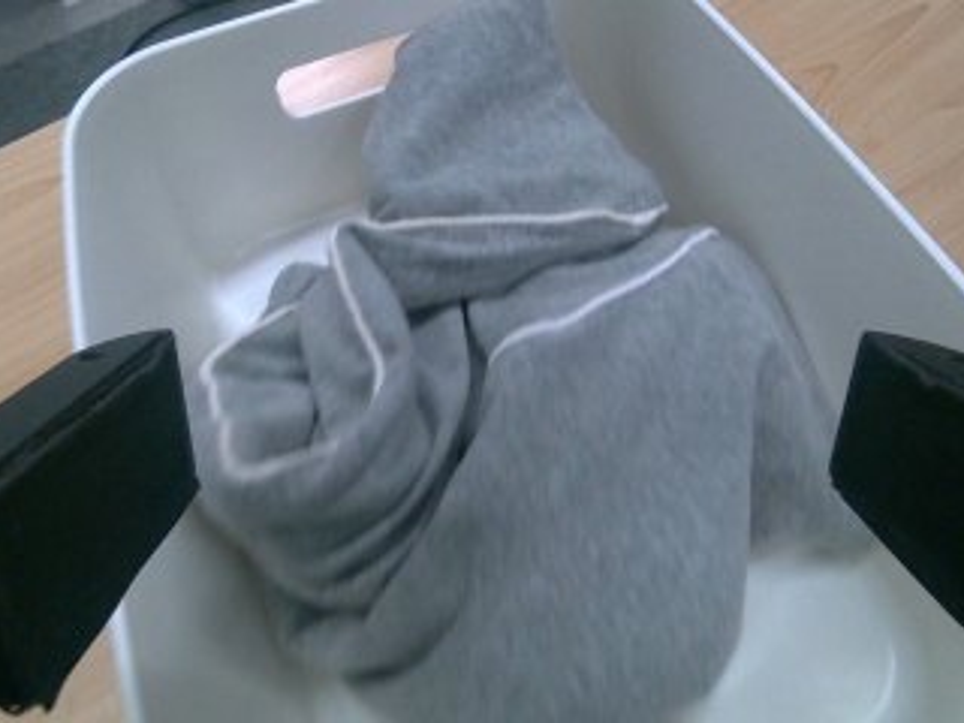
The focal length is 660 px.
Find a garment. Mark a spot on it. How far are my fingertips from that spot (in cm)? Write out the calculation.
Where the fingertips would meet: pixel (498, 333), depth ≈ 10.8 cm
Garment: pixel (525, 438), depth ≈ 16.4 cm
Forward = object depth - fingertip depth = 16.4 - 10.8 = 5.6 cm
Right of the fingertips ≈ 0.9 cm
Down from the fingertips ≈ 2.4 cm
Total distance = √(forward² + right² + down²) = √(5.6² + 0.9² + 2.4²) = 6.2 cm
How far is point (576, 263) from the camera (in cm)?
20.6
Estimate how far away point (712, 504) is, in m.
0.169
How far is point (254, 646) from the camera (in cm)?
18.8
